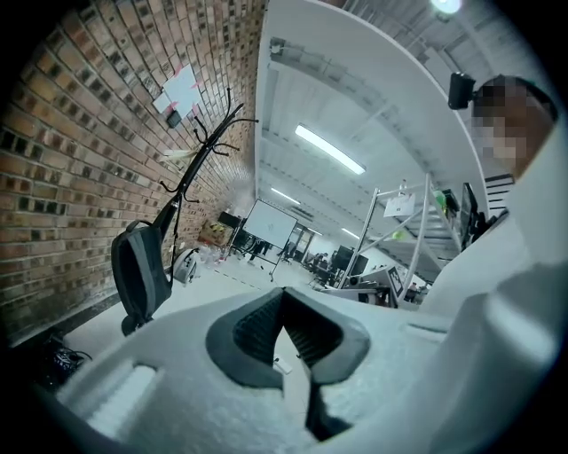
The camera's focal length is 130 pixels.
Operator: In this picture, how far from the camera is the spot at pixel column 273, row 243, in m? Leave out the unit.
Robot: 2.81
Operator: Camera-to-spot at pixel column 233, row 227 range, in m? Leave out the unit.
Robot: 2.66
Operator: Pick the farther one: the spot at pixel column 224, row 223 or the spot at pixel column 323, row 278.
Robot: spot at pixel column 323, row 278
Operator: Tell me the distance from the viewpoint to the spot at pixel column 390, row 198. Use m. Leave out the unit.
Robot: 1.14
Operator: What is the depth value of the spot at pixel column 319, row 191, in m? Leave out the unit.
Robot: 4.11
